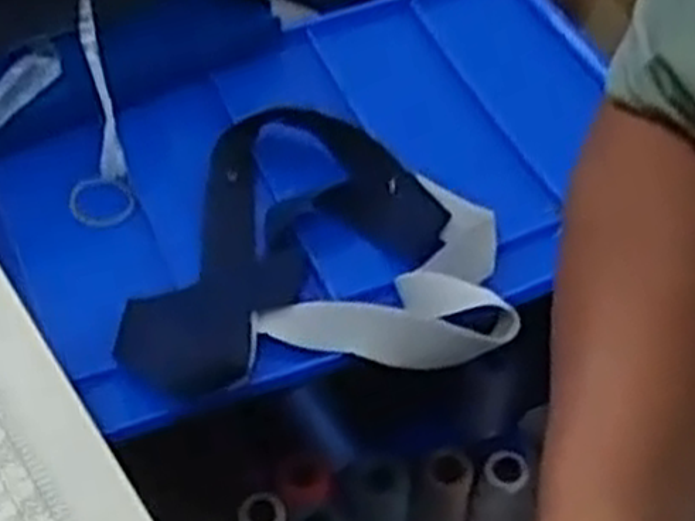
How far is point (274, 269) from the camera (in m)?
0.784
